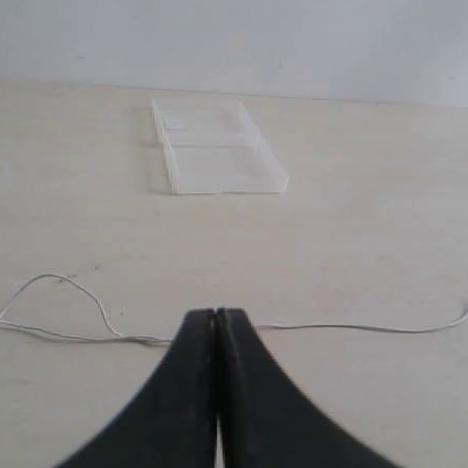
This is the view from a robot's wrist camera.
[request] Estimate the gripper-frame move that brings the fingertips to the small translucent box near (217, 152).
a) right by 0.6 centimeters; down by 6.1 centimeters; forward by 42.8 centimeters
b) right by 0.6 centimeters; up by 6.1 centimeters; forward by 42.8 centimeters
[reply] a)
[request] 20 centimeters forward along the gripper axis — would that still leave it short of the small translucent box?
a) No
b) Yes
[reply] b)
